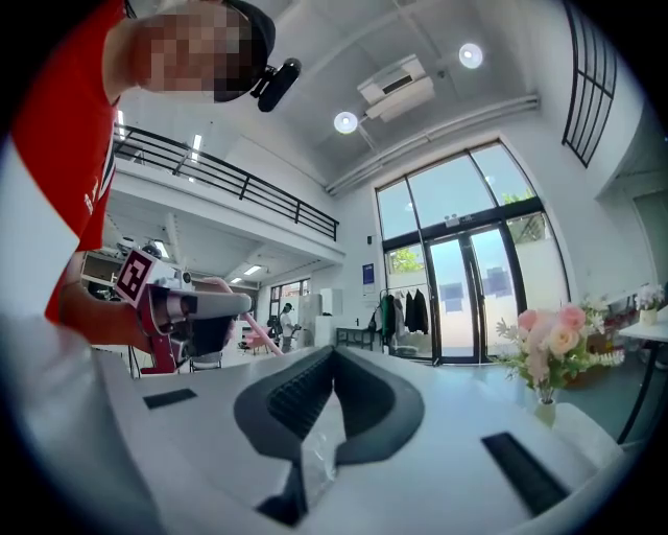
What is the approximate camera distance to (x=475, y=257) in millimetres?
2419

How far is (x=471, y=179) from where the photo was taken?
8.512 ft

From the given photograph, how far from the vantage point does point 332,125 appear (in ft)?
11.704

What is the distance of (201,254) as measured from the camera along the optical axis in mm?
3895

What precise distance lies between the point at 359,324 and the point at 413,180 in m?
3.917

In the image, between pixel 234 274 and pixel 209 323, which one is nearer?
pixel 209 323

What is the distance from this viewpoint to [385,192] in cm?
411.4

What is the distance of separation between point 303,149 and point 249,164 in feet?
6.021

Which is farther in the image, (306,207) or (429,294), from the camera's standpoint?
(306,207)

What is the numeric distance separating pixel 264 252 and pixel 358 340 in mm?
3164

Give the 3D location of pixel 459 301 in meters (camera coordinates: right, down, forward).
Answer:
(2.333, 0.658, 2.486)

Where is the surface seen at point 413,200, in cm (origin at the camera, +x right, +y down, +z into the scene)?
(192.5, -164.4, 349.4)

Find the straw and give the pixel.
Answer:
(267, 338)

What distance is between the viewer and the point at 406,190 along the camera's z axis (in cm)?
368.2

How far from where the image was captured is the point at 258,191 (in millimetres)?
3078

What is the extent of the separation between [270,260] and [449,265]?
4654mm

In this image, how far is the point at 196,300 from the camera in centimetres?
16.0

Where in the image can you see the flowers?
(551, 345)

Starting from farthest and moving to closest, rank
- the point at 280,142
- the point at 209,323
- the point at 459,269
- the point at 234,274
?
the point at 234,274 > the point at 280,142 > the point at 459,269 > the point at 209,323
